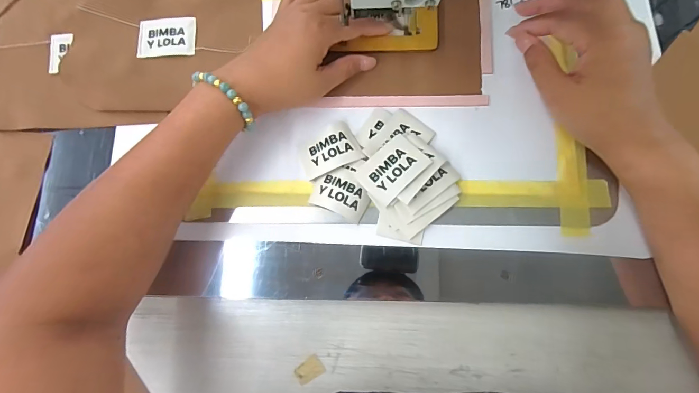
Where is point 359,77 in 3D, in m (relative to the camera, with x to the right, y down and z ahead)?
(0.009, -0.111, 0.333)

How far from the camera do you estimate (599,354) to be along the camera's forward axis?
0.992ft

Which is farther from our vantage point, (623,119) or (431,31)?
(431,31)

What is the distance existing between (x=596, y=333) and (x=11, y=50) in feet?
2.024

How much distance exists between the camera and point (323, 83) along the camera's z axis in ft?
1.026

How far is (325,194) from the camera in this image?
31.0cm

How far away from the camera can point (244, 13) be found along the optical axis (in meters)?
0.357

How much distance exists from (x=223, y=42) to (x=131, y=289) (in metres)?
0.246

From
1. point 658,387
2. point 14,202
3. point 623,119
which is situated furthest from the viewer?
point 14,202

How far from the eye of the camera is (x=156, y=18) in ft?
1.180

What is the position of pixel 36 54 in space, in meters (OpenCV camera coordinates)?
(-0.315, -0.143, 0.357)

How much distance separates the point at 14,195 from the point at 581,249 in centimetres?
52.8

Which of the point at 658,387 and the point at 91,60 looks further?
the point at 91,60

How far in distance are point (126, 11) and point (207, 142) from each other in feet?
0.680

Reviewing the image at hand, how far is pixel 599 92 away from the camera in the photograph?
0.259 meters

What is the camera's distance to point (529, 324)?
309mm

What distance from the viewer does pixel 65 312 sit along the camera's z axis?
226 mm

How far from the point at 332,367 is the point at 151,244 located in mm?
183

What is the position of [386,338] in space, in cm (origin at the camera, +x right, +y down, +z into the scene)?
(3.3, 12.6, 31.5)

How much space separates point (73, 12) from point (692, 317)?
613 mm

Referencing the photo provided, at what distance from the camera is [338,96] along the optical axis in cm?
32.9

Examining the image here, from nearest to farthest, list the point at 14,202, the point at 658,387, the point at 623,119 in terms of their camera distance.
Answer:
the point at 623,119, the point at 658,387, the point at 14,202
